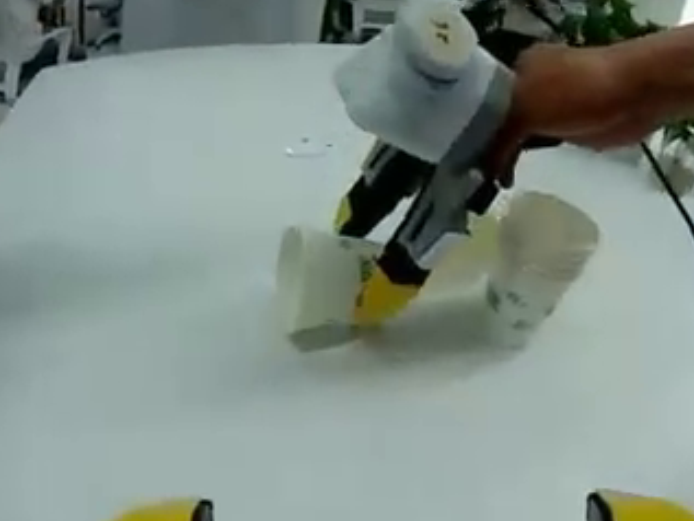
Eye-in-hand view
**If something were placed exactly halfway between the upright white paper cup @ (x=530, y=259) and the toppled white paper cup @ (x=320, y=287), would it appear to the right of the upright white paper cup @ (x=530, y=259)? Return JSON.**
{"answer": "no"}

**In the camera image, which way does the gripper travel when it goes straight from the upright white paper cup @ (x=530, y=259) over to the toppled white paper cup @ (x=320, y=287): left or right? Return JSON.**
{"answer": "left"}

